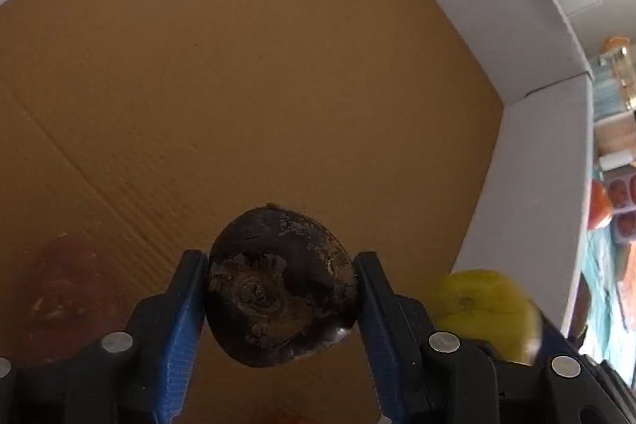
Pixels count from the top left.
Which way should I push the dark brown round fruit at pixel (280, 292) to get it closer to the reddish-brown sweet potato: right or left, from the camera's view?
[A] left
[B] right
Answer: A
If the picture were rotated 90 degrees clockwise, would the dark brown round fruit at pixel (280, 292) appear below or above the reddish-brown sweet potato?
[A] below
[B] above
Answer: A
